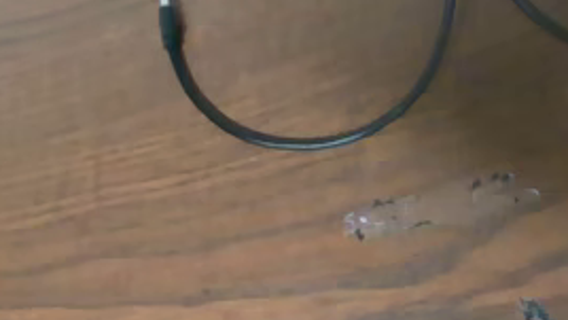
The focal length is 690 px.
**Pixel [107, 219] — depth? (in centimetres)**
35.4 centimetres

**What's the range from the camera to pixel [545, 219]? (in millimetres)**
298 millimetres

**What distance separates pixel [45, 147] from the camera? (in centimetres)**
38.0 centimetres

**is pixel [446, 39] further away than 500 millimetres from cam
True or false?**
false

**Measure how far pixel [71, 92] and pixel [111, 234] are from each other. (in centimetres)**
9.3 centimetres

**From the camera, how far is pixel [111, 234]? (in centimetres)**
35.1 centimetres

